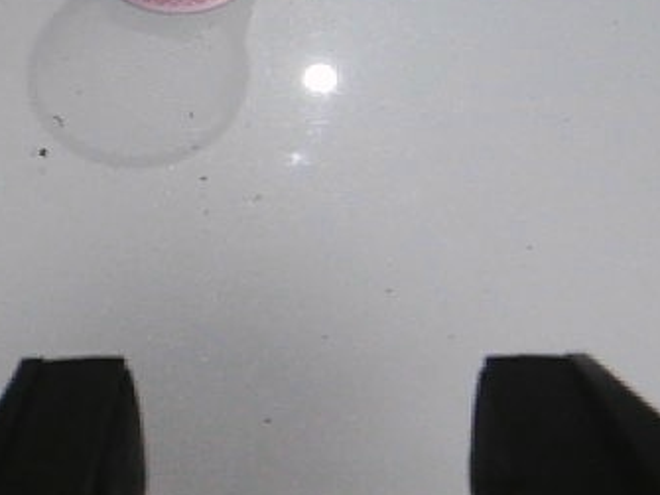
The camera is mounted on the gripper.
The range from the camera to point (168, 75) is 404 mm.
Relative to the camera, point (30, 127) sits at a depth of 388 mm.
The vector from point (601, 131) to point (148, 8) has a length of 202 mm.
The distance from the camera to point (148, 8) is 415 mm.
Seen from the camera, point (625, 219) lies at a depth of 400 mm.
